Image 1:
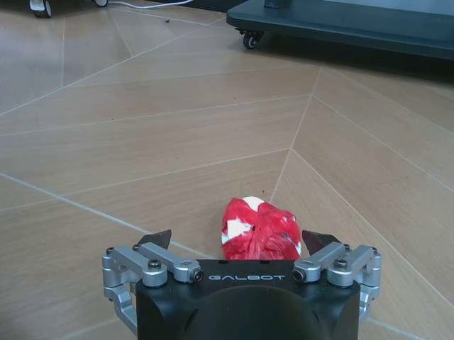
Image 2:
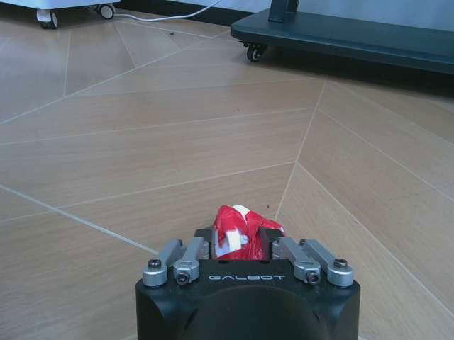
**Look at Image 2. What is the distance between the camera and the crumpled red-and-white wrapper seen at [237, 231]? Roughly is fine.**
That's 22 cm.

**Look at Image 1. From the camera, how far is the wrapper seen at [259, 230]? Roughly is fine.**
Looks like 22 cm.

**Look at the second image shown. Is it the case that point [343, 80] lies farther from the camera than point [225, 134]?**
yes

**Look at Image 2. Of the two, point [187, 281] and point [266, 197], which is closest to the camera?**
It looks like point [187, 281] is nearer.

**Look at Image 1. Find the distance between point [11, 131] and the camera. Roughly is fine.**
Estimated at 37 cm.

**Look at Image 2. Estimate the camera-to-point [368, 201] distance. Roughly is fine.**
Close to 32 cm.

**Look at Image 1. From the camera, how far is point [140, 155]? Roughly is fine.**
About 35 cm from the camera.

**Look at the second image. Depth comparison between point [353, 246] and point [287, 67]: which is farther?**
Point [287, 67], I'd say.

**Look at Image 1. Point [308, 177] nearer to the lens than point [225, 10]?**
yes

